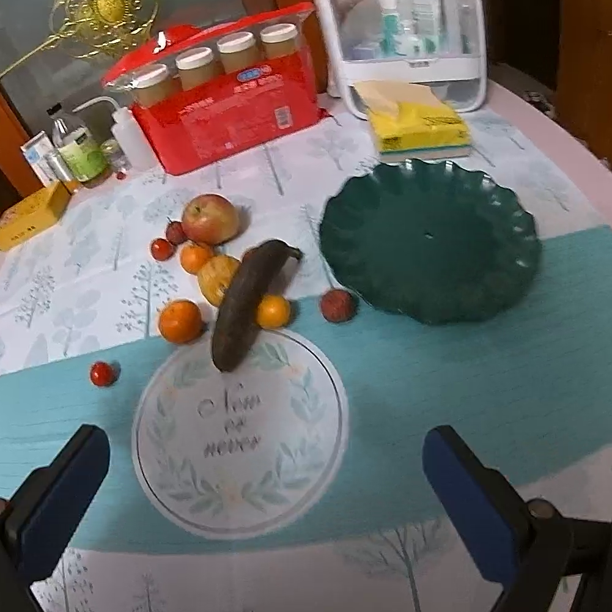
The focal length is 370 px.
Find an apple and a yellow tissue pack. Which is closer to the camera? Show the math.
Apple: pixel (211, 219), depth ≈ 41.7 cm
Yellow tissue pack: pixel (42, 208), depth ≈ 61.8 cm
Depths: 41.7 < 61.8
Answer: apple
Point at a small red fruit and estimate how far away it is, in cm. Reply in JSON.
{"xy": [161, 249], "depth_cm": 45.7}
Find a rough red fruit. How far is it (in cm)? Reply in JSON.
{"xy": [337, 304], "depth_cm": 33.3}
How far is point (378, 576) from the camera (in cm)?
21.7
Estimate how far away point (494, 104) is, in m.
0.505
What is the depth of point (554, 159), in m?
0.394
